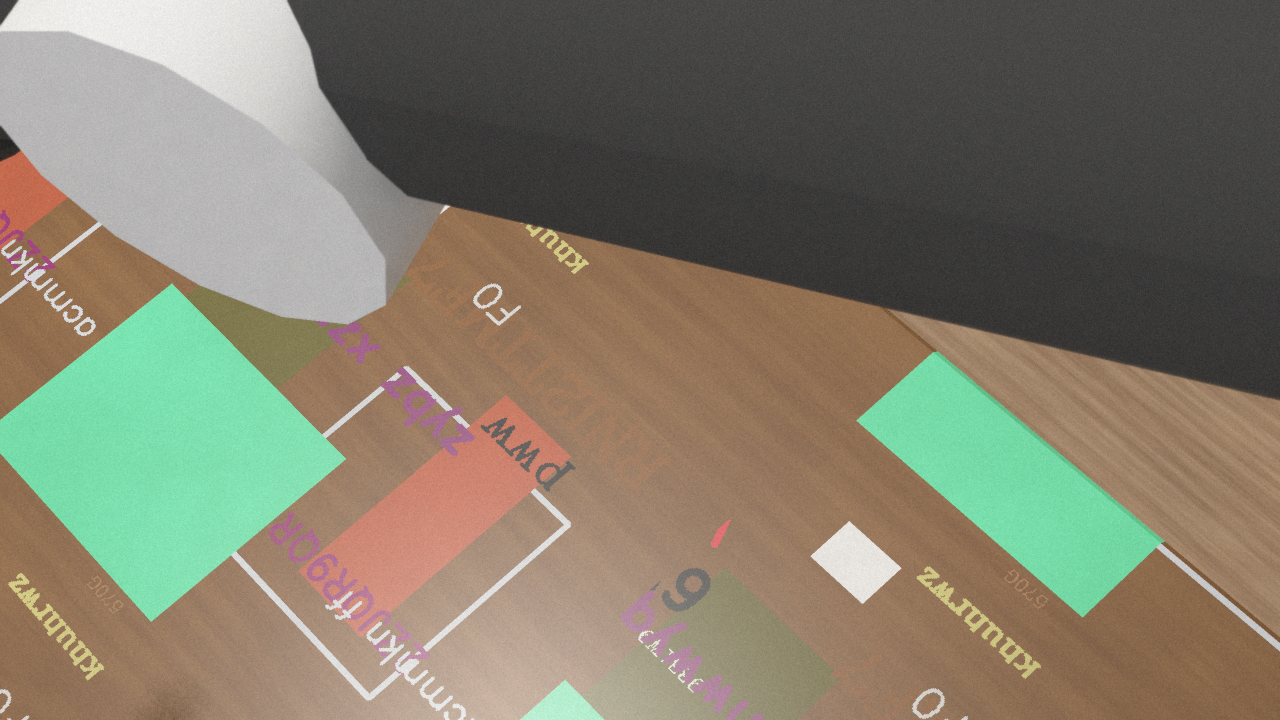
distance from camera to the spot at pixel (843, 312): 76.2 cm
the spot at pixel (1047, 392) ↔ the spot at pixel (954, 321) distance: 122.7 cm
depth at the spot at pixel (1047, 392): 152.5 cm
